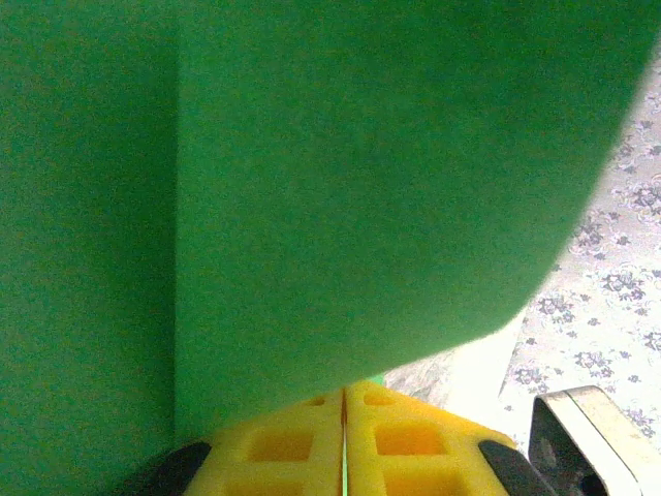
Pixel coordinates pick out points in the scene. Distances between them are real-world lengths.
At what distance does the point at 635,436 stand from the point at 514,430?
580 mm

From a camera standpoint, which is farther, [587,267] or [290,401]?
[587,267]

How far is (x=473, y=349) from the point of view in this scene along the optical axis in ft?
0.881

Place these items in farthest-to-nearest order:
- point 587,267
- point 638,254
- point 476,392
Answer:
point 587,267 → point 638,254 → point 476,392

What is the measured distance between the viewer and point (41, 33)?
1.37 inches

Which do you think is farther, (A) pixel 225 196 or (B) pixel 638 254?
(B) pixel 638 254

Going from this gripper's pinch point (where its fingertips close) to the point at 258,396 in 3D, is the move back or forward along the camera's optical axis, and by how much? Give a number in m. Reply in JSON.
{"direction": "back", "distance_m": 0.025}

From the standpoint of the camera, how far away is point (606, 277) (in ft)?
1.765

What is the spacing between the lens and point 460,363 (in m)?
0.244

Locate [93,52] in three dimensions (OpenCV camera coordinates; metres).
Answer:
(-0.023, -0.018, 0.038)

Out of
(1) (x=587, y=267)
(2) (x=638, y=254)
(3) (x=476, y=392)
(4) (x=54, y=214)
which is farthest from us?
(1) (x=587, y=267)

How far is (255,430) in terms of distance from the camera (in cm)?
6.9

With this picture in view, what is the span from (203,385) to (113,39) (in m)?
0.047

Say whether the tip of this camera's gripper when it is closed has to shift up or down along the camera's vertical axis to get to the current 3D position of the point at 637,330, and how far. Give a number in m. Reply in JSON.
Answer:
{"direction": "down", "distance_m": 0.072}

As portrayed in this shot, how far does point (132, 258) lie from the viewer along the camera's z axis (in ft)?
0.157

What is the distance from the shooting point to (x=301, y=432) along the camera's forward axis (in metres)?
0.069

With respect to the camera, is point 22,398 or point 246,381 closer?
point 22,398

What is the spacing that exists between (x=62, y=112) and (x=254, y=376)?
4.6 cm

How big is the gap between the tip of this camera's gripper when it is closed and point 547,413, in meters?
0.091

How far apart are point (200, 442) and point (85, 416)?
20 mm

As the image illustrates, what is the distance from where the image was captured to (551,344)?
58.7cm

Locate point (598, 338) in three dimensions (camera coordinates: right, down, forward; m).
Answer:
(0.362, 0.124, 0.553)

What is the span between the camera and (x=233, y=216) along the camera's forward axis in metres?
0.052

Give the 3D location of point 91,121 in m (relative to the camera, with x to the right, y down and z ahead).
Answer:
(-0.024, -0.013, 0.040)

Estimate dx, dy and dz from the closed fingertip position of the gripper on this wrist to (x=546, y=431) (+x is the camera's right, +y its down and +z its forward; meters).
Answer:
(0.075, 0.031, 0.052)

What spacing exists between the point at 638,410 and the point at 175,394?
26.47 inches

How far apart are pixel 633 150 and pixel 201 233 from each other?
611 millimetres
